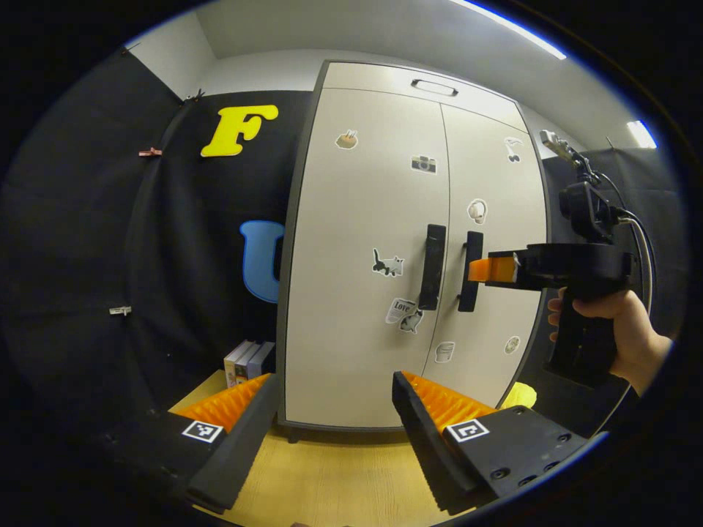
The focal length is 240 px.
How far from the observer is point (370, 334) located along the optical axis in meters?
0.375

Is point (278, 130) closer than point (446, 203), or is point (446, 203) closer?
point (446, 203)

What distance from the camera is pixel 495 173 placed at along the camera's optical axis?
369mm

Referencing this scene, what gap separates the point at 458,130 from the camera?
372 mm

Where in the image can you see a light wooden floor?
(337, 476)

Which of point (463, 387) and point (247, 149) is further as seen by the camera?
point (247, 149)

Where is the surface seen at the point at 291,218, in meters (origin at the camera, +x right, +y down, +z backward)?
(-0.097, -0.083, -0.362)

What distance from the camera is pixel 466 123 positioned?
0.372 meters

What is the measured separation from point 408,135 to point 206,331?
939 millimetres

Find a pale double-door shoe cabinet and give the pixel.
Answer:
(381, 219)

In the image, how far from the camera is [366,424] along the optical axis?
1.293 ft

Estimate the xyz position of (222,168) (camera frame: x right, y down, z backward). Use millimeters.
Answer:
(-474, -408, -714)

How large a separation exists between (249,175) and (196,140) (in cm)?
34.0

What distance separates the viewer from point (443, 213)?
37.2 centimetres

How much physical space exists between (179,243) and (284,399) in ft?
2.282

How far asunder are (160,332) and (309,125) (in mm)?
958

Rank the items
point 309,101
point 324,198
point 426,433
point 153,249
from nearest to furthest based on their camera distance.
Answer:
point 426,433
point 324,198
point 153,249
point 309,101

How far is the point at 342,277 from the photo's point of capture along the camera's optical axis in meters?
0.369

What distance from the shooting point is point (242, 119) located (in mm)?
703
